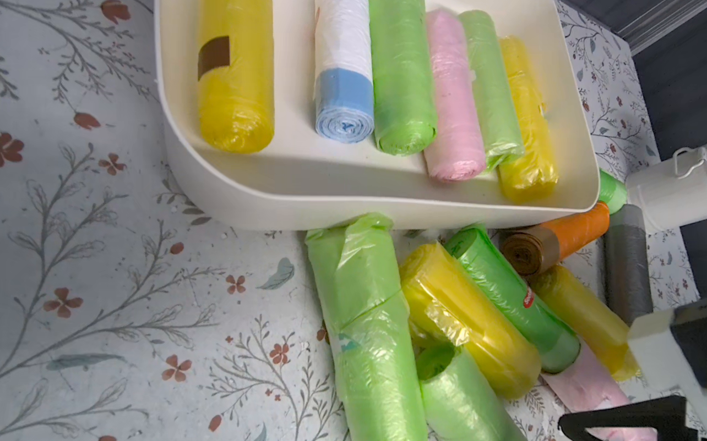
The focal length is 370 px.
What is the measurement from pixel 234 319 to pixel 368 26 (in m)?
0.225

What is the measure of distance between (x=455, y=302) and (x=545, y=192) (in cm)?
17.8

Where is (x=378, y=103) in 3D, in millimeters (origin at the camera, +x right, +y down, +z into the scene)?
(20, -83, 293)

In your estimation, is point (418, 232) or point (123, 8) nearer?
point (123, 8)

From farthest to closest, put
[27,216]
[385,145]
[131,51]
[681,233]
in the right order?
[681,233] → [385,145] → [131,51] → [27,216]

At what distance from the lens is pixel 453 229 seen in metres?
0.330

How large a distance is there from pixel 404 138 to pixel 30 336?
0.248 metres

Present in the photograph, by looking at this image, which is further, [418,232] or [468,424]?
[418,232]

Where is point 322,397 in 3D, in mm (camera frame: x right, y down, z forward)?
(-20, 109, 237)

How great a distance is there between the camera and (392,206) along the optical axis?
220mm

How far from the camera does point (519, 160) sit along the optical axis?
1.156 ft

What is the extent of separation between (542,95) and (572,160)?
75 mm

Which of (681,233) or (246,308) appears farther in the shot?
(681,233)

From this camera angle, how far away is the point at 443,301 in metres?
0.249

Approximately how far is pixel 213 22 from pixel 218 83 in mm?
39

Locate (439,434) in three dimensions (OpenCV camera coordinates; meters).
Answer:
(0.060, 0.138, 0.240)

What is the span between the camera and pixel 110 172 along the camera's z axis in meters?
0.223

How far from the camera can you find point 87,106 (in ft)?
0.752

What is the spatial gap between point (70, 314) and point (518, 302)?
11.69 inches

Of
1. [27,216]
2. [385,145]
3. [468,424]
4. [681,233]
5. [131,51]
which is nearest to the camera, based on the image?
[27,216]

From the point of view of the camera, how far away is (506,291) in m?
0.290

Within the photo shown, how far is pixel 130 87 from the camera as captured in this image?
0.244 meters

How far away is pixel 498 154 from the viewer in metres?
0.327
